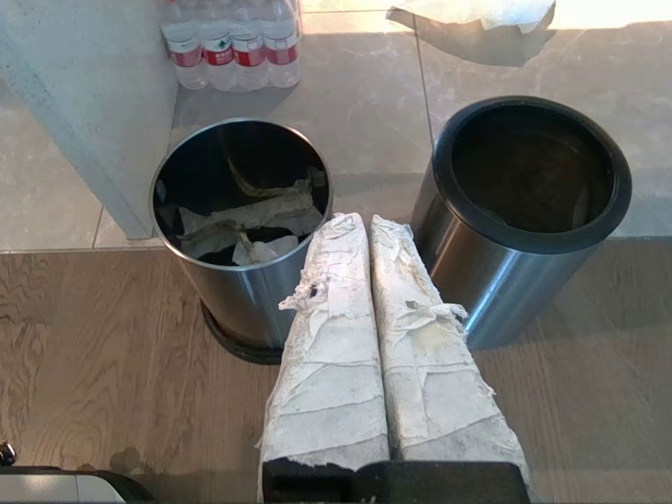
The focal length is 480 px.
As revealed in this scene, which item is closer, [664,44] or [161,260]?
[161,260]

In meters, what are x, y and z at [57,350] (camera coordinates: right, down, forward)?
(-0.437, 0.154, 0.741)

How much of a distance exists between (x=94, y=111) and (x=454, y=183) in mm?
485

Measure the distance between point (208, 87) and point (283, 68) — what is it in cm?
17.4

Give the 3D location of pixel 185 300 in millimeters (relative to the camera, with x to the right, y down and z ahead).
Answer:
(-246, 79, 783)

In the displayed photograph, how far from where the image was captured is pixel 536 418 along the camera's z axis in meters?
0.703

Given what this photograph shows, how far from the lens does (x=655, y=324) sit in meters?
0.777

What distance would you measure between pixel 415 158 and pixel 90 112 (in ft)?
1.818

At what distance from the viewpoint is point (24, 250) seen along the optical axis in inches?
32.44

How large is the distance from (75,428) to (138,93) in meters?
0.535

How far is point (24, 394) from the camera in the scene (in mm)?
709

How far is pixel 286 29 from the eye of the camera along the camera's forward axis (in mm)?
897

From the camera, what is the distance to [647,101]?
99.5cm

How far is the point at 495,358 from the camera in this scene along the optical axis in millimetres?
743

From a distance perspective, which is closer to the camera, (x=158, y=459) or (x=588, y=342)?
(x=158, y=459)

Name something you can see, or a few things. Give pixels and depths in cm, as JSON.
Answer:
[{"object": "rimless steel bin", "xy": [242, 214], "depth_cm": 65.6}]

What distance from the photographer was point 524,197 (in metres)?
0.624

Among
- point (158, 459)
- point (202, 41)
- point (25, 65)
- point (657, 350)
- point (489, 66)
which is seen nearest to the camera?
point (25, 65)
